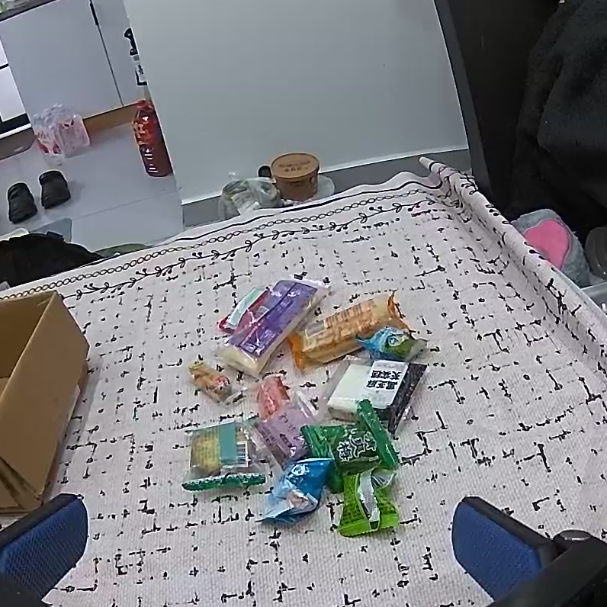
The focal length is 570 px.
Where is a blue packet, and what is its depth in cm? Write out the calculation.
Position in the image: (297, 486)
Edges: (287, 523), (304, 459)
Apparent size = √((304 - 287)² + (523 - 459)²) = 66 px
True size ≈ 4.7 cm
Depth = focal length × true size / apparent size = 570 × 4.7 / 66 = 40.6 cm
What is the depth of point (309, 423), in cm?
43.1
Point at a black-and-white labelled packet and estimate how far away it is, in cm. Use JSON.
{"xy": [377, 387], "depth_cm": 43.9}
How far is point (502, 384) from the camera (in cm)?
43.5
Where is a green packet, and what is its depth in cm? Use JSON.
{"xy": [365, 509], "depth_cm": 37.0}
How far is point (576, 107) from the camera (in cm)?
42.8
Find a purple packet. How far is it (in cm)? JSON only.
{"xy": [270, 325], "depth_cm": 52.2}
